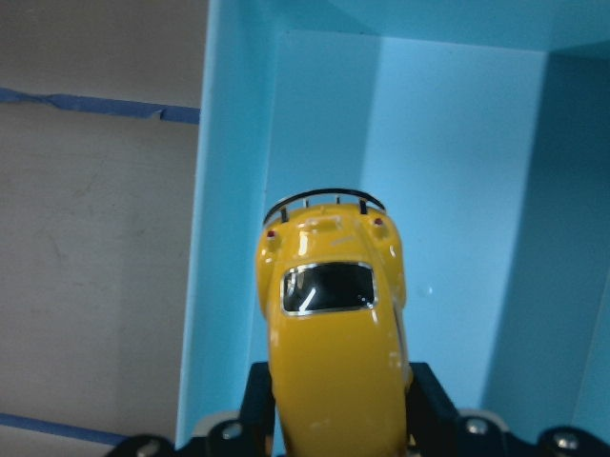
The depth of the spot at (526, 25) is 224 millimeters.
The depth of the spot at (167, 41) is 279 millimeters.
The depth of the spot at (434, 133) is 270 millimeters.
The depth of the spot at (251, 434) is 112 millimeters.
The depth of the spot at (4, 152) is 303 millimeters.
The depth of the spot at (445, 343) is 289 millimeters.
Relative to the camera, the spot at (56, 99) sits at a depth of 293 millimeters.
